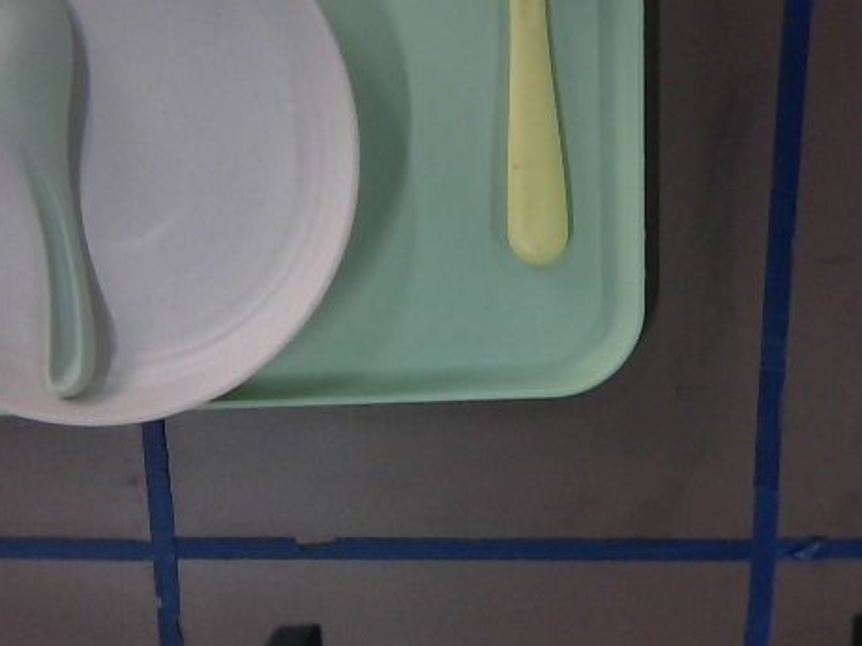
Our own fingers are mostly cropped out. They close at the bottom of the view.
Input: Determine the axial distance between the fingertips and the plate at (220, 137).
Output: 0.164m.
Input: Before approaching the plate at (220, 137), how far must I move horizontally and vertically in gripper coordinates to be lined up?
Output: Left 0.121m / up 0.110m.
